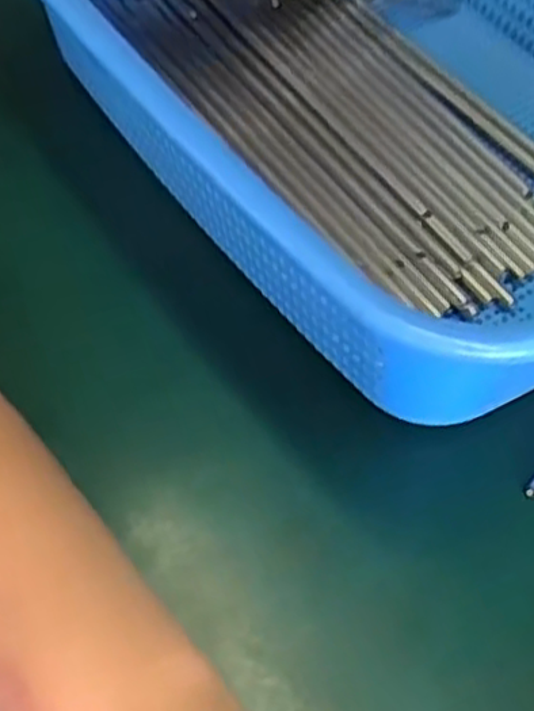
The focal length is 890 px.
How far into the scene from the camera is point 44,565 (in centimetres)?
21.9

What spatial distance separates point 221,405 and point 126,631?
0.340 ft

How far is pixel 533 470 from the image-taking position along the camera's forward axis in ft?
0.943

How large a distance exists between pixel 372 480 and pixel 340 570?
3.3 cm

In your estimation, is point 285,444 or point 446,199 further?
point 446,199

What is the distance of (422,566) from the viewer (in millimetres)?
270

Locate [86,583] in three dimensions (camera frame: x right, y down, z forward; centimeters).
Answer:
(-4.5, 5.7, 21.9)

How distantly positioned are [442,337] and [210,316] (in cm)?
10.9

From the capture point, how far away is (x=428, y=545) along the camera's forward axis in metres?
0.274

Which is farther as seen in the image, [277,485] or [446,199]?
[446,199]

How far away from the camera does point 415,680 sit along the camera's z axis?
9.77 inches

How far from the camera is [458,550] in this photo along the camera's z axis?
0.273 m

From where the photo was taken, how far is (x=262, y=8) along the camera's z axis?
1.356 feet

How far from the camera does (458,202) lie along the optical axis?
0.351m

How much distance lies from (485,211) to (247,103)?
0.103m

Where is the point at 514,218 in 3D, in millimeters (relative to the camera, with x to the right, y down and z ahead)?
(95, -52, 346)

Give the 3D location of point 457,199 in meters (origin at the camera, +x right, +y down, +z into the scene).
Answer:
(0.074, -0.059, 0.352)

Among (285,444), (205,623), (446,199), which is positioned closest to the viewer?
(205,623)

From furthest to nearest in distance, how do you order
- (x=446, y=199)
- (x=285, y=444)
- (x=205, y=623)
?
(x=446, y=199), (x=285, y=444), (x=205, y=623)

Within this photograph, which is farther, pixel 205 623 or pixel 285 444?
pixel 285 444

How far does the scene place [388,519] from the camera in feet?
0.913

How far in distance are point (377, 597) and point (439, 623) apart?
2.0cm
